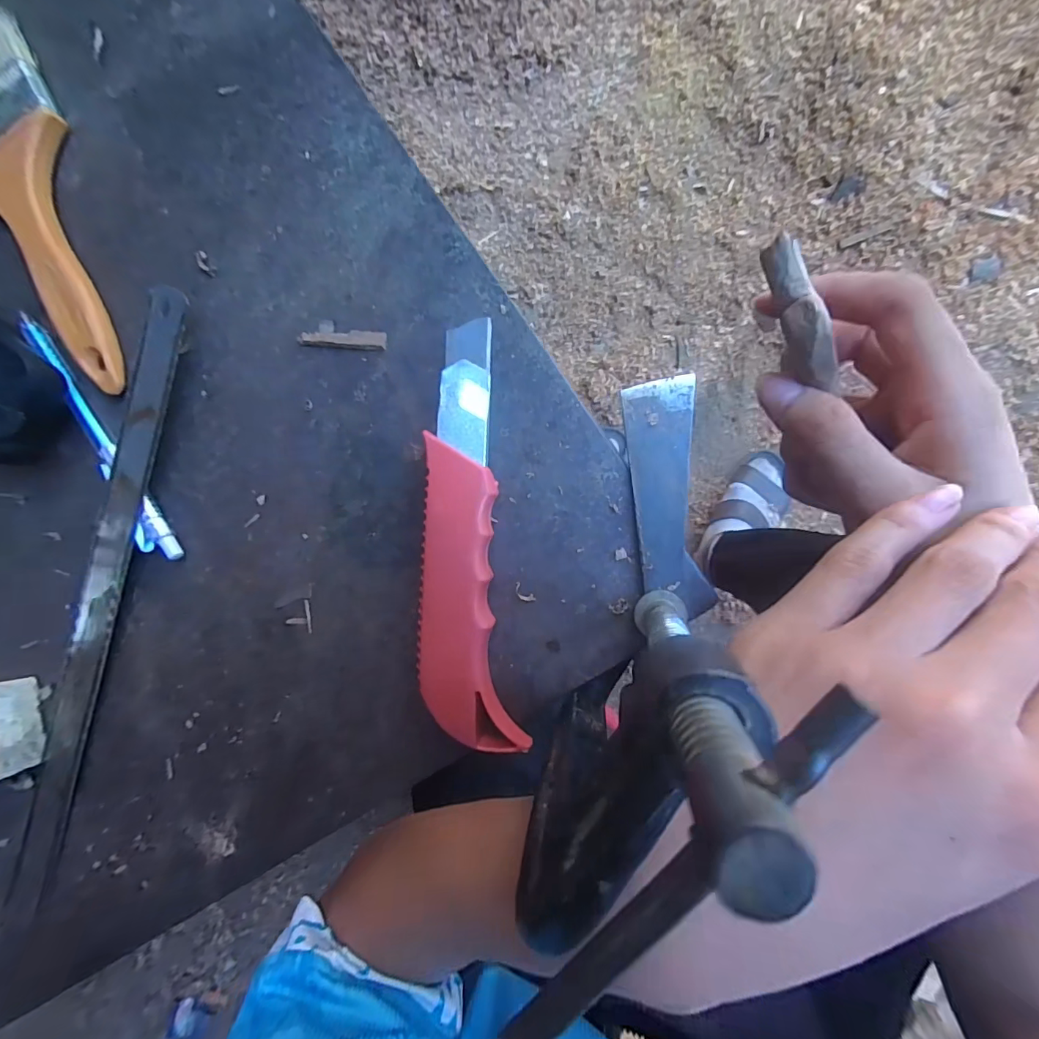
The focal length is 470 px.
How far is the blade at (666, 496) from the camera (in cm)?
17.7
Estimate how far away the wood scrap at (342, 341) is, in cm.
19.9
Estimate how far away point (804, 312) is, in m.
0.173
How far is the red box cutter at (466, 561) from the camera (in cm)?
18.4
